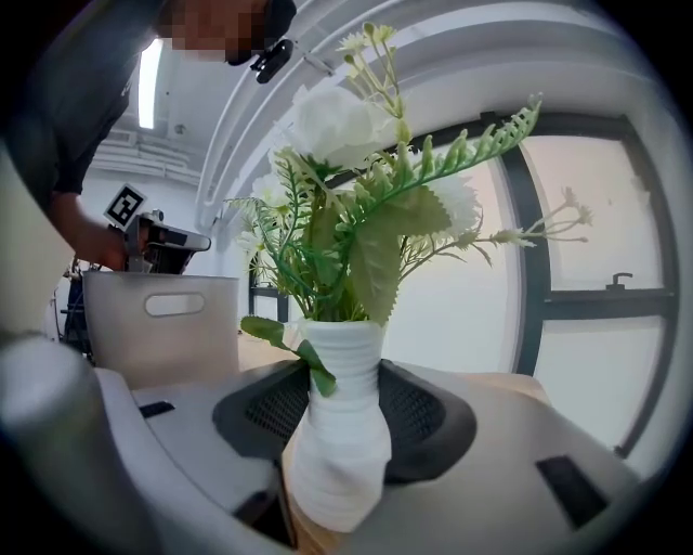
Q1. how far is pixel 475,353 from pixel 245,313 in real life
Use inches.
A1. 92.4 inches

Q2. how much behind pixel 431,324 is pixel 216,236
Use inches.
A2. 54.9 inches

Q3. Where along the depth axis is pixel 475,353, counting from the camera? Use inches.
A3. 22.7 inches

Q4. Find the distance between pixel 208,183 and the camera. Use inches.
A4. 47.2 inches

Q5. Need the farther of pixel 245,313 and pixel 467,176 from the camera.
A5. Pixel 245,313

